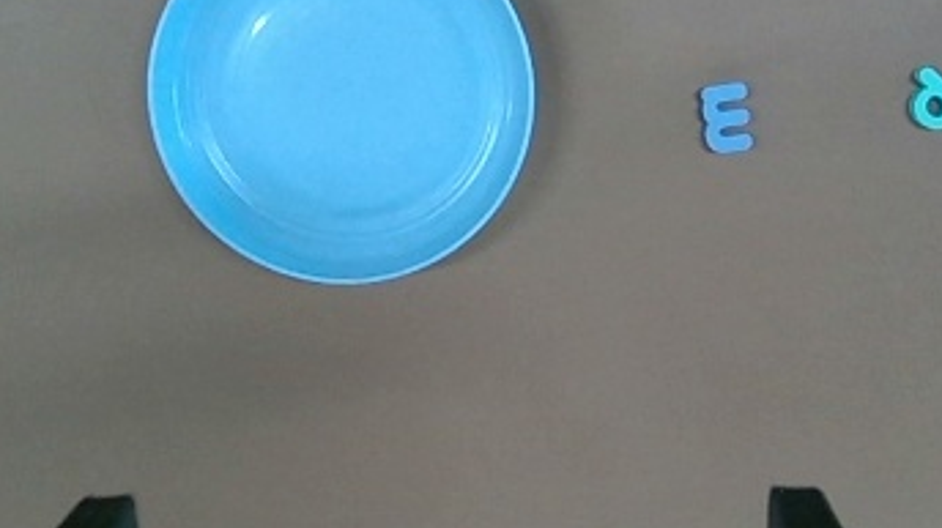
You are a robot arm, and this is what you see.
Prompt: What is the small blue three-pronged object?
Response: A toy letter, like an E or M

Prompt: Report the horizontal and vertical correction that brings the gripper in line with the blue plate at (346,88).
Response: 8.5 cm to the left, 3.9 cm up.

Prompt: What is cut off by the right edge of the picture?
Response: A teal toy letter or character

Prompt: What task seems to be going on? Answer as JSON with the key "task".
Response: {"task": "unclear, possibly picking up toy letters and putting them on a plate"}

